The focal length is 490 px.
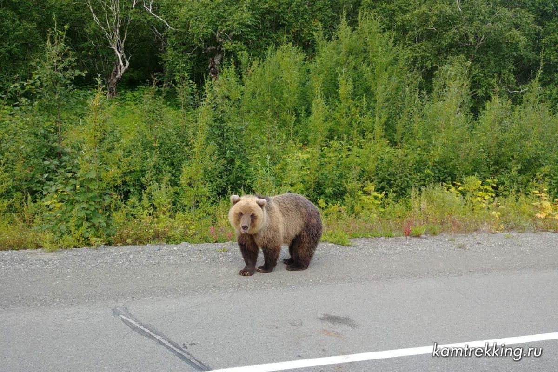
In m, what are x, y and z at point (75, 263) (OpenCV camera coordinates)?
(-2.56, 0.98, 6.16)

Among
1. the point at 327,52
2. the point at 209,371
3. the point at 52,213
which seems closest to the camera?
the point at 209,371

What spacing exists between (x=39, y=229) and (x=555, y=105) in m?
22.7

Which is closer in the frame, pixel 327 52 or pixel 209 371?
pixel 209 371

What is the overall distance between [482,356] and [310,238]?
282cm

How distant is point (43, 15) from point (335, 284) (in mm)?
24761

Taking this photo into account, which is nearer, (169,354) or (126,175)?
(169,354)

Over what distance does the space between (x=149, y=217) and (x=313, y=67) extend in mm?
10688

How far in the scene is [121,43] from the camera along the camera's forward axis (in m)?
25.5

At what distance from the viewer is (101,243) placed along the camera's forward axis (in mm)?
7320

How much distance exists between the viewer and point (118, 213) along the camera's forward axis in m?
8.14

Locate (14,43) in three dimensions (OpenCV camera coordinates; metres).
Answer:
(-12.18, -6.58, 22.59)

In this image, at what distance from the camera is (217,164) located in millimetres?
10414

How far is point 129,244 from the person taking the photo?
744cm

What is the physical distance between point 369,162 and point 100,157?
612cm

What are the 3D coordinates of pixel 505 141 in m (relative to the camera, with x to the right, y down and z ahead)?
(5.94, -1.18, 12.88)

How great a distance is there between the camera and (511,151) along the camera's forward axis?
12789mm

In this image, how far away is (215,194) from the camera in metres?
10.4

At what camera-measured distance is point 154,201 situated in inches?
360

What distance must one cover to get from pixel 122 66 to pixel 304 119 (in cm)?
1351

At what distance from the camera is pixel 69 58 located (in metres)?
8.65

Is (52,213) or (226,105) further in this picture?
(226,105)

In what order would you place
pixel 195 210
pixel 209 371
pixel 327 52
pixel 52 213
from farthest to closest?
pixel 327 52 → pixel 195 210 → pixel 52 213 → pixel 209 371
